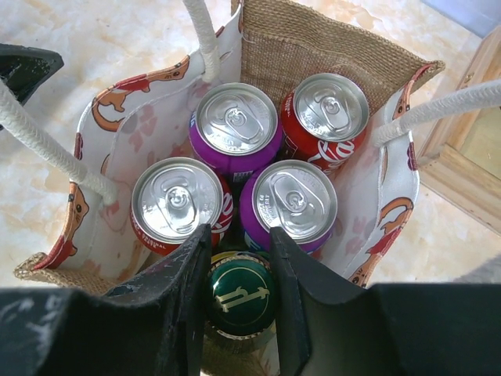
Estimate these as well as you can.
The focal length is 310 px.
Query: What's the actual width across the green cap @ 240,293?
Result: 25 millimetres
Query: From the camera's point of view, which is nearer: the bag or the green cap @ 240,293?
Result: the green cap
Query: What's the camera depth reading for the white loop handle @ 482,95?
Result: 116 millimetres
